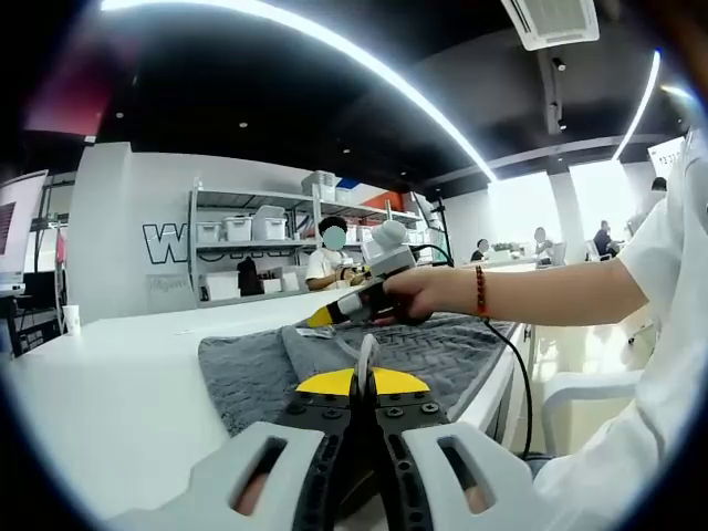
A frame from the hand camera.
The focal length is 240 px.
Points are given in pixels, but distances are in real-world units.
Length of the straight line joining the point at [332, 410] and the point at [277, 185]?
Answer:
11.5ft
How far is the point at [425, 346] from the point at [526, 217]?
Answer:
19.5ft
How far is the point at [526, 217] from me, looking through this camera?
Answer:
14.8ft
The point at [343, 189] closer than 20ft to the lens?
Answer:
Yes
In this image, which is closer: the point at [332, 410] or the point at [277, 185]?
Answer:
The point at [332, 410]
